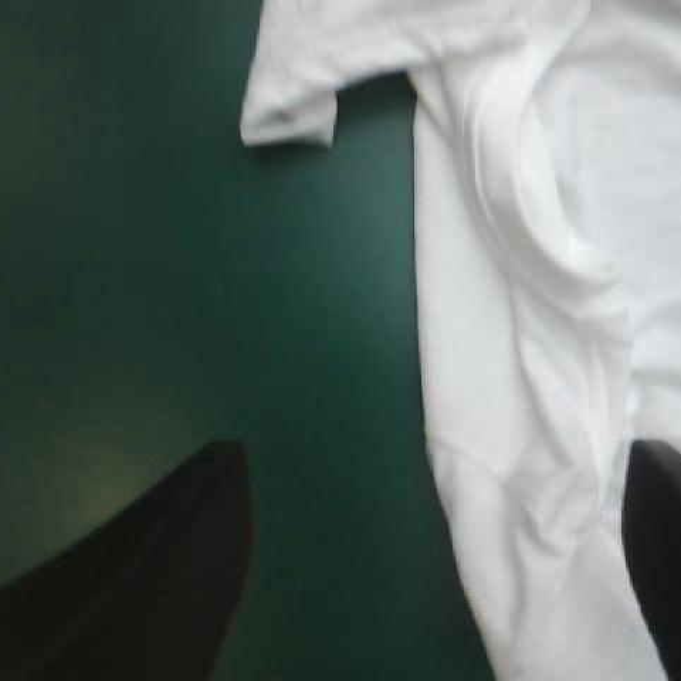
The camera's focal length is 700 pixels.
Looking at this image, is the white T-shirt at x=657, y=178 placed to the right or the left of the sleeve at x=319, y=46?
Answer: right
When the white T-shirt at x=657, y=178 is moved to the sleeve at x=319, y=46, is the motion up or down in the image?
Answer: up
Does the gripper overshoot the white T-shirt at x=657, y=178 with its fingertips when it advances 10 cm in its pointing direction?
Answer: no
